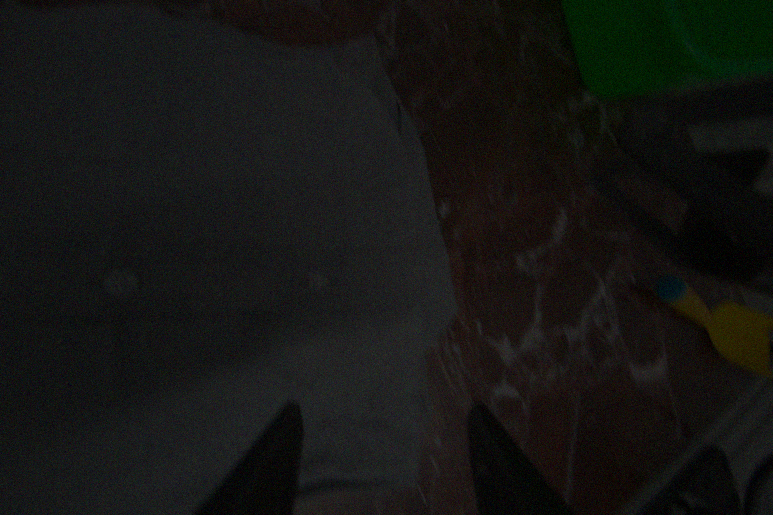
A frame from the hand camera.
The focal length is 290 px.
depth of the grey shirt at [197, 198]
Roughly 15.1 centimeters.
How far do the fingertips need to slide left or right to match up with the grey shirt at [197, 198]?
Left 9.6 centimeters.
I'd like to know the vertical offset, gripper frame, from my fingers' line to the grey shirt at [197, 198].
Up 4.4 centimeters.
